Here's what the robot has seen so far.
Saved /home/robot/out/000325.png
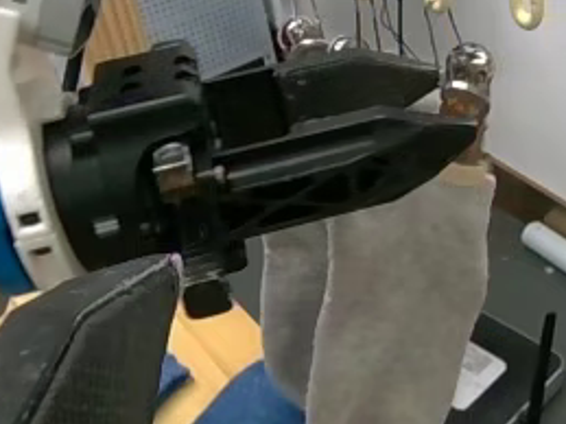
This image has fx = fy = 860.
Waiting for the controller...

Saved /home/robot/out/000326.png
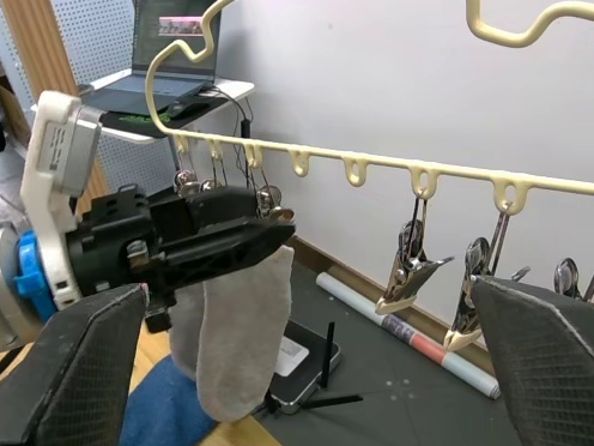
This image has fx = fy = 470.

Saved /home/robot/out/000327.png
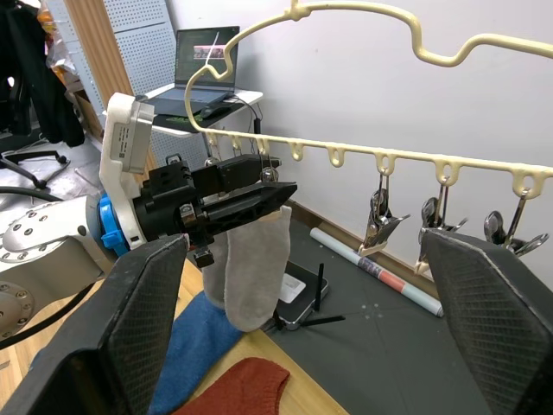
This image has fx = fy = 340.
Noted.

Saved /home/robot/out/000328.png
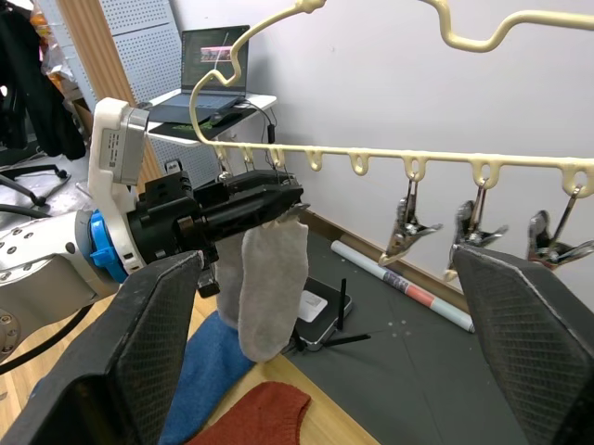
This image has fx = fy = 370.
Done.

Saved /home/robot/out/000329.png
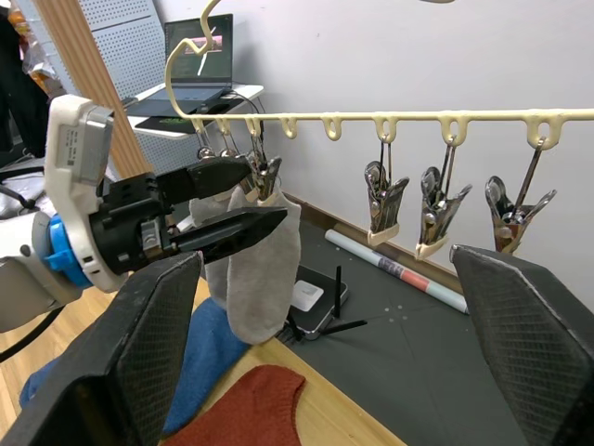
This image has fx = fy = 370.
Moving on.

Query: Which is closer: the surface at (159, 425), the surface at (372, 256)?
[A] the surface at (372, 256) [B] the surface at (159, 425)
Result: B
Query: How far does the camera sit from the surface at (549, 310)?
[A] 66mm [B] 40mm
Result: A
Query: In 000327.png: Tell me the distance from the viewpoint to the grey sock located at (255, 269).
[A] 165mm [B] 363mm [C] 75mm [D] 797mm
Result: B
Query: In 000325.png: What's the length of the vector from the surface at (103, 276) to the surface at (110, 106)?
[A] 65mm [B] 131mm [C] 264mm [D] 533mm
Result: B
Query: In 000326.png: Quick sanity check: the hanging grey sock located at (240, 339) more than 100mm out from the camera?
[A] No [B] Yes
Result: B
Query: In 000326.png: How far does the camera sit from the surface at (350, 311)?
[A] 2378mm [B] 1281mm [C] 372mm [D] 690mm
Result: B
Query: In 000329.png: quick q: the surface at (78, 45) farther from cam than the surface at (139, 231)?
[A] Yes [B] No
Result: A
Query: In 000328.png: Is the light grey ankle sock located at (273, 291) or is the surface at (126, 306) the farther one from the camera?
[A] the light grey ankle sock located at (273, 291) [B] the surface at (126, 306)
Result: A
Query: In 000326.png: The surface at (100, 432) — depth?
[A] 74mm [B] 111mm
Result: A
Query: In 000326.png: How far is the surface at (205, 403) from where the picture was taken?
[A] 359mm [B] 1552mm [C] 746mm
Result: A
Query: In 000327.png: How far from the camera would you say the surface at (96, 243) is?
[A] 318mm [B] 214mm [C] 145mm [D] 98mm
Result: B
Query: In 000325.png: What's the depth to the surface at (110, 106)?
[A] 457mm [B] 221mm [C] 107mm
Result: B
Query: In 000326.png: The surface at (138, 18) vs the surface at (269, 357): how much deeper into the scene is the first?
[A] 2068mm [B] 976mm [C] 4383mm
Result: B
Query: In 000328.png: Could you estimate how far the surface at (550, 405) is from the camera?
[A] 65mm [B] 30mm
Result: A
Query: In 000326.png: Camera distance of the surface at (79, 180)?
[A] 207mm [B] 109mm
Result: A
